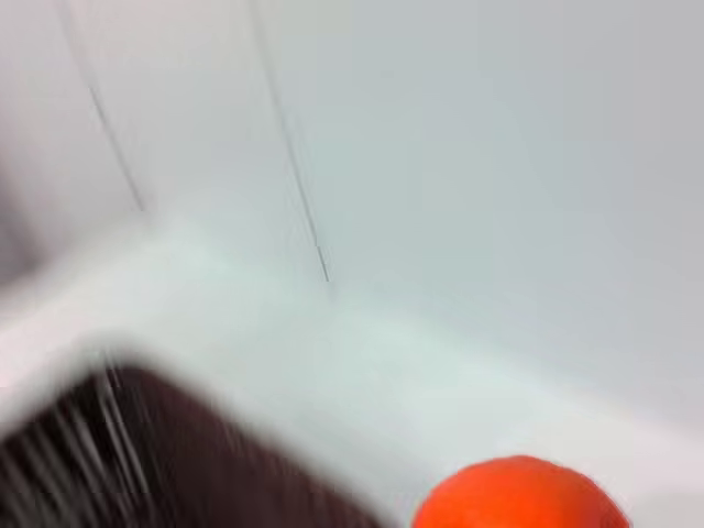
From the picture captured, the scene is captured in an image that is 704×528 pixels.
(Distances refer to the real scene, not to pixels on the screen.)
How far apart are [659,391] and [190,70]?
16.88 inches

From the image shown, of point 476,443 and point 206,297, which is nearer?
point 476,443

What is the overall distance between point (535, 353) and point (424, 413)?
90 mm

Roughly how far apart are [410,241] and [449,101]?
4.68 inches

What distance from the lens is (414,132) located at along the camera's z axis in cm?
43.7

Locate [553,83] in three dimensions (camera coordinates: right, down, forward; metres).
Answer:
(0.104, -0.098, 0.359)

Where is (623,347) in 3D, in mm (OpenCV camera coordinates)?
(164, 51, 417)

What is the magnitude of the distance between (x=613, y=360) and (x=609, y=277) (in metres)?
0.062

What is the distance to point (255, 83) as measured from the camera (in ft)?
1.686

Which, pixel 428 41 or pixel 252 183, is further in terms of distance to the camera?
pixel 252 183

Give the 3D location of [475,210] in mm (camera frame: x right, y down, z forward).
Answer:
(76, -36, 438)

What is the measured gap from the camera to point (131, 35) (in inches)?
23.09

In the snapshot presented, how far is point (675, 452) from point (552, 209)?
168 millimetres

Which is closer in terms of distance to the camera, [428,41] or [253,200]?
[428,41]

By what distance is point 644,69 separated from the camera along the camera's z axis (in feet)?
1.071

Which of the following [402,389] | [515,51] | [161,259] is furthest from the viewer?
[161,259]

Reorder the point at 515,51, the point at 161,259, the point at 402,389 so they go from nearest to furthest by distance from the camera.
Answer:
the point at 515,51
the point at 402,389
the point at 161,259

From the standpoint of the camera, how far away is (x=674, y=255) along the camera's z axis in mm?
365

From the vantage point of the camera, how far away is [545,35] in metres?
0.349

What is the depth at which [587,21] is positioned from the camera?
33.1 centimetres

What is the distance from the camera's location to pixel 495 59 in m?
0.373

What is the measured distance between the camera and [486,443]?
45.2 centimetres

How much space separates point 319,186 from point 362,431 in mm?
192
